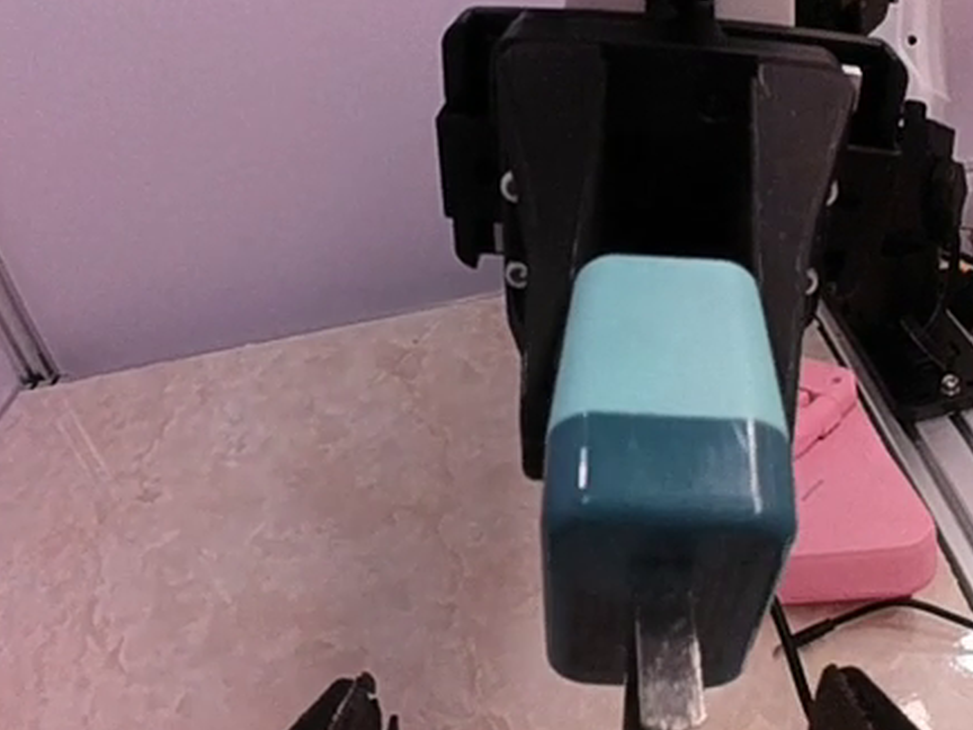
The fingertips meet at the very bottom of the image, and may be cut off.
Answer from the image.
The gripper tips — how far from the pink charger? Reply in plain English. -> The pink charger is located 0.245 m from the end effector's fingertips.
